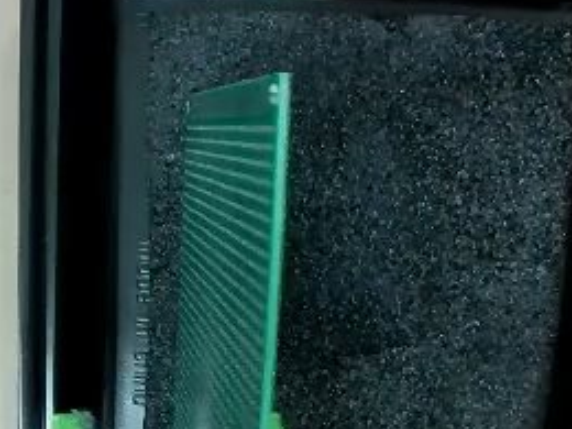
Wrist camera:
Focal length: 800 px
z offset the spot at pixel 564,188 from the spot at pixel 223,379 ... 4.1 centimetres
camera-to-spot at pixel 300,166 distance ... 18.1 centimetres
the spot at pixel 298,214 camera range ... 18.1 centimetres
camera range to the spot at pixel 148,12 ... 18.1 centimetres
